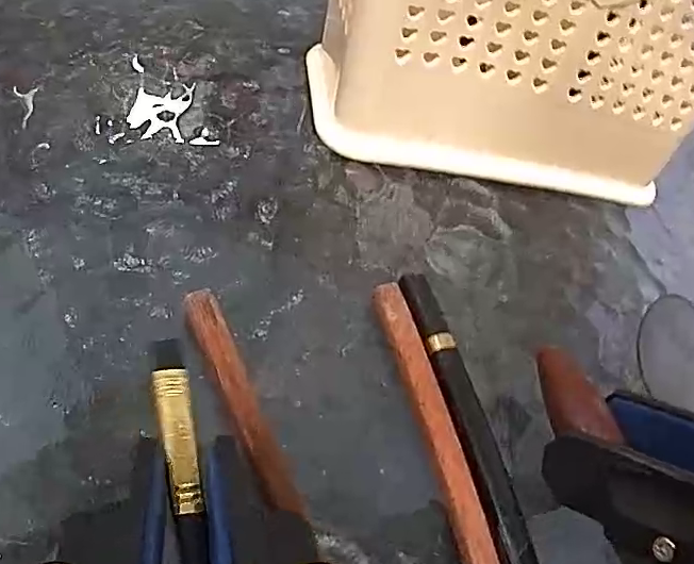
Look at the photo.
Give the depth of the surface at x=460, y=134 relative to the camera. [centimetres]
Maybe 20.2 cm.
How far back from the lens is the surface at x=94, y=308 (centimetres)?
Maybe 14.7 cm.
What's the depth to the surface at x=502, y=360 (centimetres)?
The depth is 17.0 cm.
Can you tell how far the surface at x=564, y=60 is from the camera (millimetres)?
About 179 mm.
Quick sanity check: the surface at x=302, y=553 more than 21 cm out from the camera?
no
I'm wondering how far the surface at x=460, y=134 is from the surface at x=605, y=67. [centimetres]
Roughly 5.2 cm.
